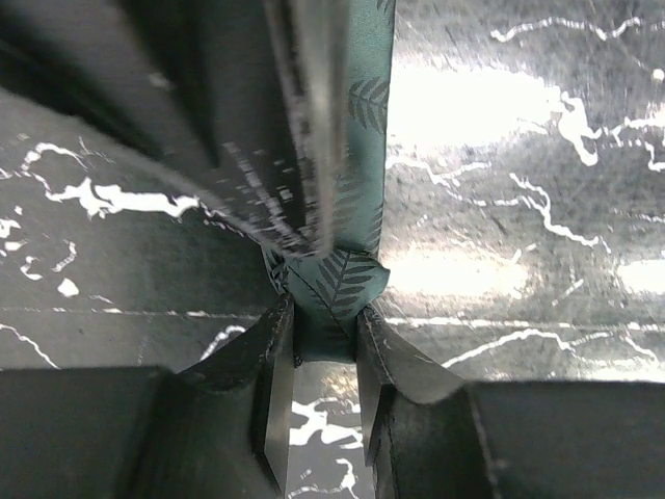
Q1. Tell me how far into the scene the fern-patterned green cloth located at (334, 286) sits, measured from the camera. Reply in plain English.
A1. The fern-patterned green cloth sits 13.5 centimetres from the camera.

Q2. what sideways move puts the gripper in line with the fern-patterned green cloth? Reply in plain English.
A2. Centering the tool tip on the fern-patterned green cloth calls for a sideways translation of 0.2 centimetres to the right.

